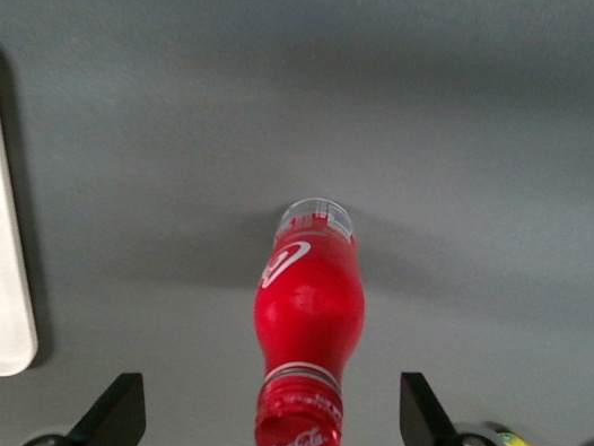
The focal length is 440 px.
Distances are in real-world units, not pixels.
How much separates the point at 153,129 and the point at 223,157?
1.91 inches

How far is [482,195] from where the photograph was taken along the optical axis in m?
0.282

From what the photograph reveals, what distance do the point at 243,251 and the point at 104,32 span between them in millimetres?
163

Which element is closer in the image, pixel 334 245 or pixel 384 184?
pixel 334 245

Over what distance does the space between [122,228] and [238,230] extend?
0.083 meters

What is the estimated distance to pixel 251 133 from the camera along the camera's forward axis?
0.915ft

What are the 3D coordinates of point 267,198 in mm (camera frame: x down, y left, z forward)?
(-17, 20, 292)

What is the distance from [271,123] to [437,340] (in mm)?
196

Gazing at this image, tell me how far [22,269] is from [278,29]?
0.251m

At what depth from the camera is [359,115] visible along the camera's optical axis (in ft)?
0.890

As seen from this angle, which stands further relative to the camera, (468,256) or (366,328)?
(366,328)

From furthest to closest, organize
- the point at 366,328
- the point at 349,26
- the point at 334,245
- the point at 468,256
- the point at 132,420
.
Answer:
the point at 366,328 > the point at 468,256 > the point at 349,26 > the point at 334,245 > the point at 132,420

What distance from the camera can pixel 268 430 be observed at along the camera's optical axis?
126 mm

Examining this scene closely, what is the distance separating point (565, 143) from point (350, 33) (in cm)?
14.9

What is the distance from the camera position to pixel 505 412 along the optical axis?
33.5 centimetres

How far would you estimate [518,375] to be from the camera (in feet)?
1.062

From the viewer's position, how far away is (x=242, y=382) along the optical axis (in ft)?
1.121

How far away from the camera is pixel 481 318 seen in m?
0.311

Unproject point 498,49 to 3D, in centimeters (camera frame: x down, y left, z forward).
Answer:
(-10.2, -11.8, 25.5)

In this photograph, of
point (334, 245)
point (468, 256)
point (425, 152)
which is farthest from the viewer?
point (468, 256)

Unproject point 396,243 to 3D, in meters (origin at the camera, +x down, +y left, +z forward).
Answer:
(0.014, -0.068, 0.296)

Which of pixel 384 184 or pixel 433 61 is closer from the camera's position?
pixel 433 61

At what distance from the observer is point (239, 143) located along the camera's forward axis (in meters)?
0.282
